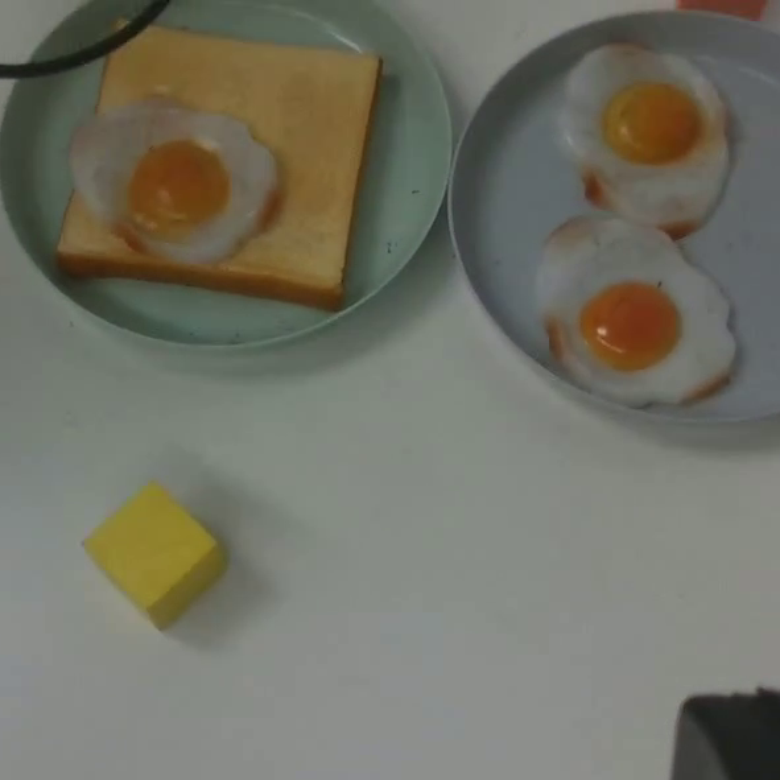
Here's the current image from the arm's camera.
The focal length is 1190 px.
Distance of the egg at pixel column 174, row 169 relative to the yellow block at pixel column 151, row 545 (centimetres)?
My estimate is 15.9 cm.

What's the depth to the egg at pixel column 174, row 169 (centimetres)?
The egg at pixel column 174, row 169 sits about 48.0 cm away.

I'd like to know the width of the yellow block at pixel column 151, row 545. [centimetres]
Maybe 4.3 cm.

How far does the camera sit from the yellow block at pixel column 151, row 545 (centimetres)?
42.3 cm.

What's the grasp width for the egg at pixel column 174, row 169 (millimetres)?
Close to 86 mm.

